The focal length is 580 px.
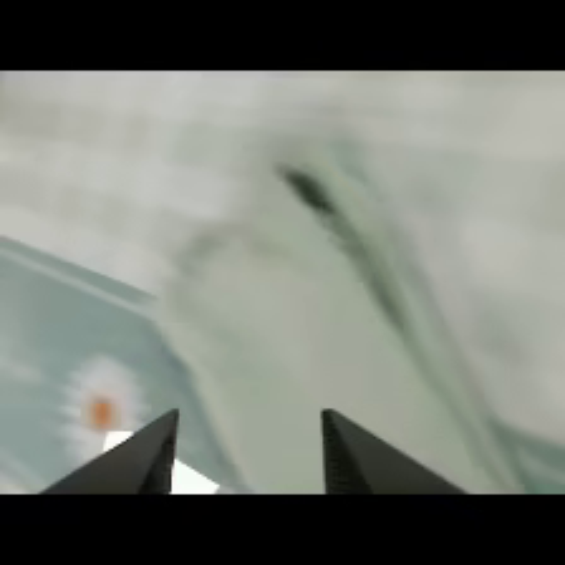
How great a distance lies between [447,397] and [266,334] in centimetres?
14.0

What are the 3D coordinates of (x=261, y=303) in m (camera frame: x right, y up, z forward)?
(0.012, 0.008, 0.438)

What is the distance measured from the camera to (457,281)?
346mm

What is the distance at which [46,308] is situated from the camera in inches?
24.21

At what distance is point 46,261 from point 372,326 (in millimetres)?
381

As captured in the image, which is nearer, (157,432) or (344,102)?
(157,432)

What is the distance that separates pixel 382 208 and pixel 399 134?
0.150ft

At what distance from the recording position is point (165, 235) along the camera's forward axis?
0.50m

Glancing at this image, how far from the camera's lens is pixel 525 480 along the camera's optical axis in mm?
334

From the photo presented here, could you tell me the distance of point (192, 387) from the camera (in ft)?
1.60

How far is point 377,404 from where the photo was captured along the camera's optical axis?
15.14 inches

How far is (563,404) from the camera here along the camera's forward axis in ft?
1.05

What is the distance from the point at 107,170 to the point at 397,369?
0.34 meters

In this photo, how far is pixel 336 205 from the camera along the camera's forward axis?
1.284ft

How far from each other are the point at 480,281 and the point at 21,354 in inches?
19.62

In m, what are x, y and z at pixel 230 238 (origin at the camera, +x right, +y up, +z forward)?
(-0.011, 0.059, 0.452)

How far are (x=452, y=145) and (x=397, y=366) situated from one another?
140 millimetres

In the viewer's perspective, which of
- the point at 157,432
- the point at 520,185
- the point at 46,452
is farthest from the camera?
the point at 46,452

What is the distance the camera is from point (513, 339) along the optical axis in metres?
0.33

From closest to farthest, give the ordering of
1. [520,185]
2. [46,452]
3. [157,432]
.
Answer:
[157,432] < [520,185] < [46,452]

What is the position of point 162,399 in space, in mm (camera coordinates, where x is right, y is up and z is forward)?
(-73, -76, 512)

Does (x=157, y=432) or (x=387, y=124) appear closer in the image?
(x=157, y=432)
